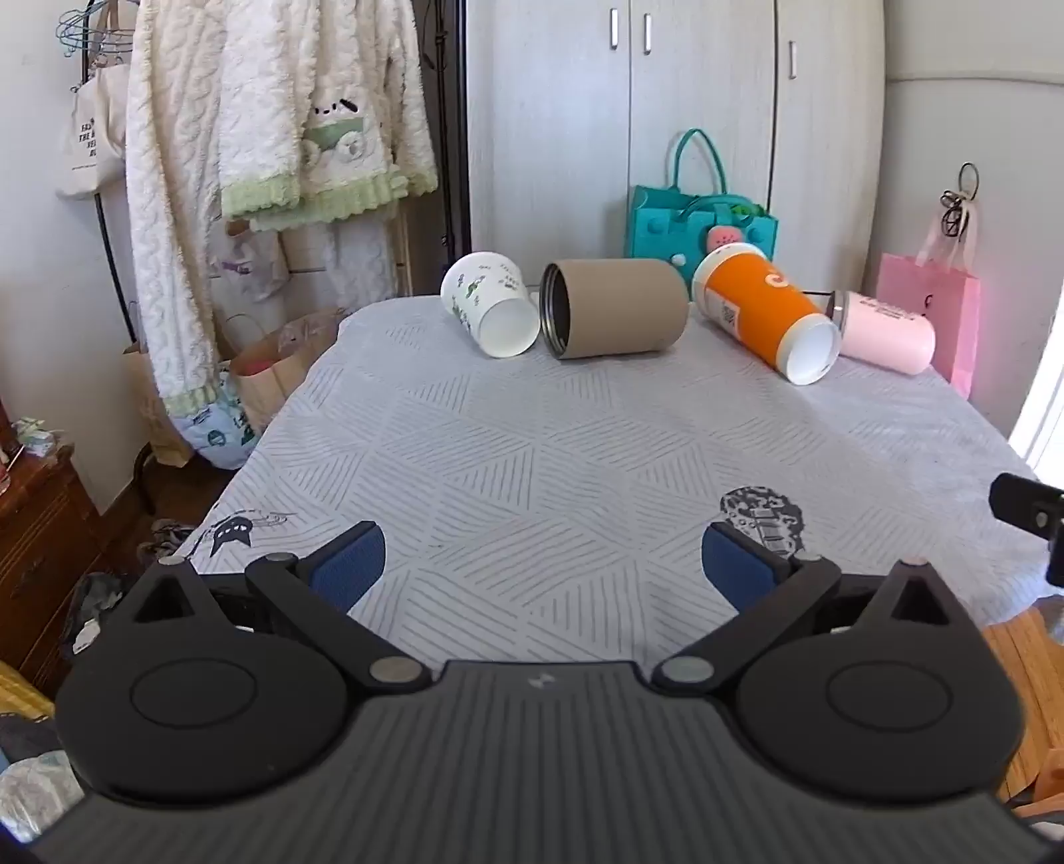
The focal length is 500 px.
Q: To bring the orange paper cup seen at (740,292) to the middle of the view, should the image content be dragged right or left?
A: Left.
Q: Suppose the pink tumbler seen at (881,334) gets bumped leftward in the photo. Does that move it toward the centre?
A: Yes.
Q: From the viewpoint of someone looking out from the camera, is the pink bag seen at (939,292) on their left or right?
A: Right.
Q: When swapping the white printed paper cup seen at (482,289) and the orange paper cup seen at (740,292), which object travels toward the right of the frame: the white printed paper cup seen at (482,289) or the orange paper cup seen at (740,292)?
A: The white printed paper cup.
